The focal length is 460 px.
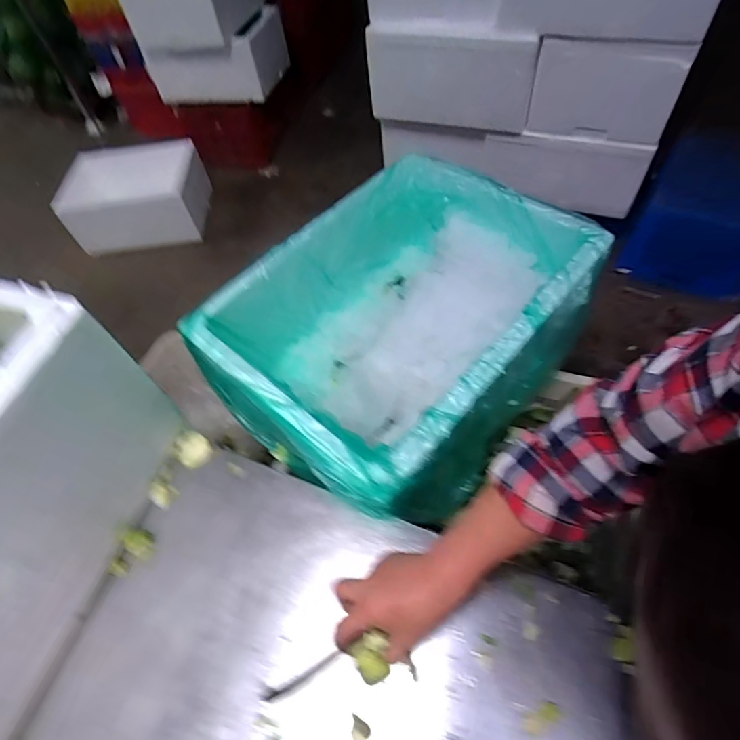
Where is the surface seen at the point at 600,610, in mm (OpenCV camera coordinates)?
(241, 251, 484)

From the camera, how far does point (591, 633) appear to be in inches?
18.66

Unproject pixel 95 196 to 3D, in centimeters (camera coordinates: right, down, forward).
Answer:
(-121.6, -77.1, 205.6)

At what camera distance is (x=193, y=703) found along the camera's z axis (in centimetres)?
48.0

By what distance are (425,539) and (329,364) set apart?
427 millimetres

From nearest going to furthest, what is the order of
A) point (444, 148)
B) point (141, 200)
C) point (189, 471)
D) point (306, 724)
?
1. point (306, 724)
2. point (189, 471)
3. point (444, 148)
4. point (141, 200)

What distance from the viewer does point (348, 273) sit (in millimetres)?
934

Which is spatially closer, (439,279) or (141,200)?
(439,279)

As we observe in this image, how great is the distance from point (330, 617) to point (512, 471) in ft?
0.887

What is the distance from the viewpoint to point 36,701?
494 mm

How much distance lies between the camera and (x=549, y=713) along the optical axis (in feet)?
1.442

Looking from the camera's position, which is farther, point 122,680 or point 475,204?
point 475,204

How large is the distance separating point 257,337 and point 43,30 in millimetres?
2304

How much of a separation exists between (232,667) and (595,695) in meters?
0.367

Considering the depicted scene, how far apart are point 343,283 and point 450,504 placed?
477 mm

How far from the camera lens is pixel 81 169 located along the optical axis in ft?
6.667

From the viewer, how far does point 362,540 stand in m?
0.552

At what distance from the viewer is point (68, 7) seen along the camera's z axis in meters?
1.914

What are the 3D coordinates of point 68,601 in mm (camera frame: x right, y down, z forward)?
(-339, 261, 522)

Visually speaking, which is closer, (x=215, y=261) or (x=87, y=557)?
(x=87, y=557)

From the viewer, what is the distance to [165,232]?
207.4cm

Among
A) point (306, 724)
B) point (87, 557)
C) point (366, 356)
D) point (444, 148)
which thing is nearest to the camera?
point (306, 724)

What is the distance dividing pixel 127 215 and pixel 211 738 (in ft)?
7.005
